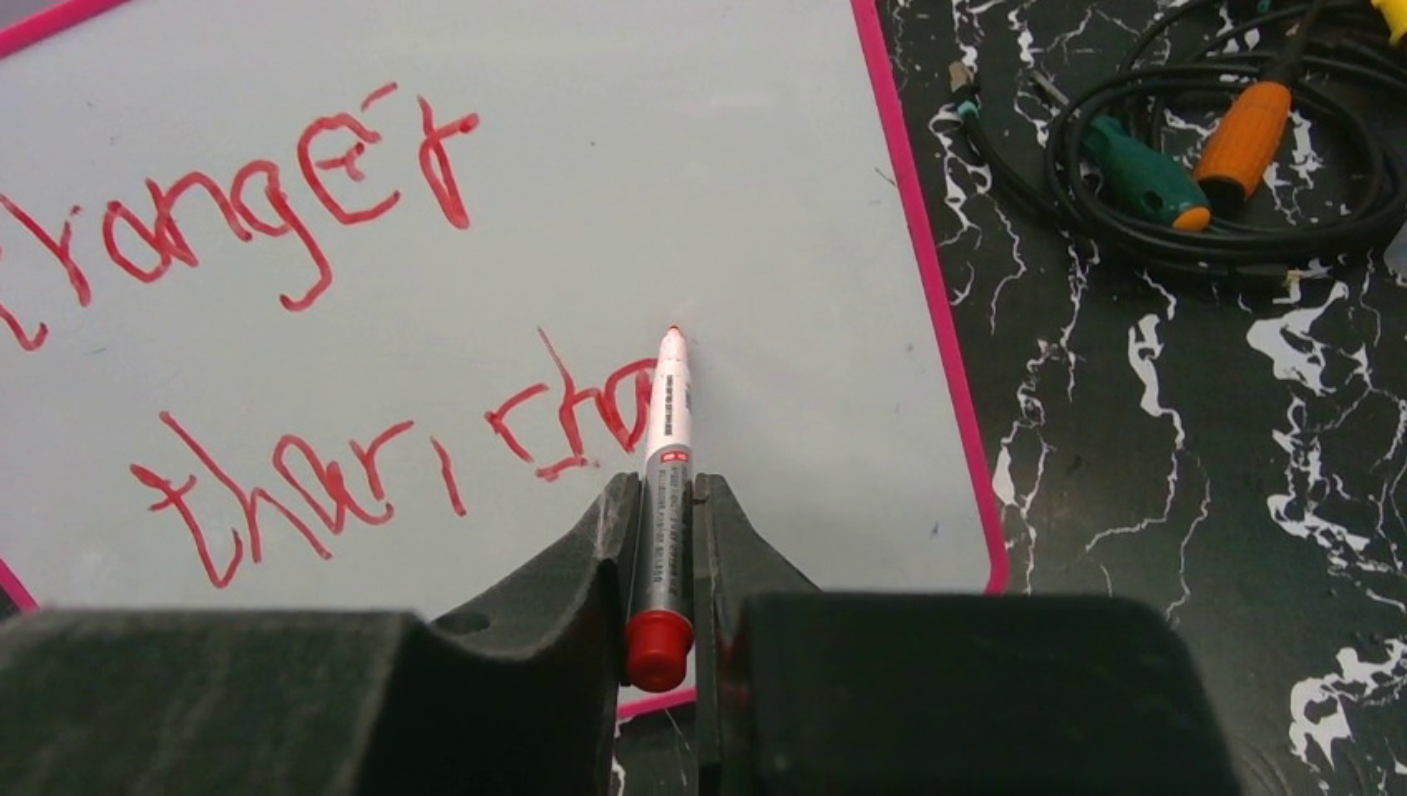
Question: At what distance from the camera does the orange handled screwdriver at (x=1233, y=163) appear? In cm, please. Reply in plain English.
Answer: The camera is 32.3 cm from the orange handled screwdriver at (x=1233, y=163).

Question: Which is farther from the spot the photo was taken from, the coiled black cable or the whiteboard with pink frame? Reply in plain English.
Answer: The farther one is the coiled black cable.

